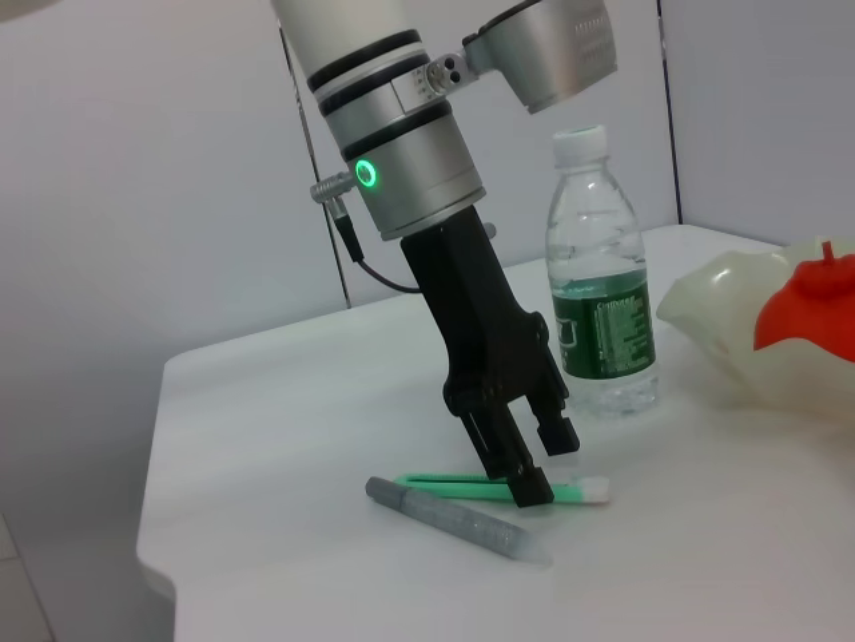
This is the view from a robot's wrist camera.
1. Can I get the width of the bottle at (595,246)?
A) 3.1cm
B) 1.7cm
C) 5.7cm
C
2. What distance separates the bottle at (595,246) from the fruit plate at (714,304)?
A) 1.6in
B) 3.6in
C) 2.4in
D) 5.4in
D
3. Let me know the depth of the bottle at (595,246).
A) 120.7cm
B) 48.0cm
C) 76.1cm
B
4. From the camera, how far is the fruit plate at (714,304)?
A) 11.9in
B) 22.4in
B
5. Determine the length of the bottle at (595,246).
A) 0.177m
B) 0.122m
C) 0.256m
A
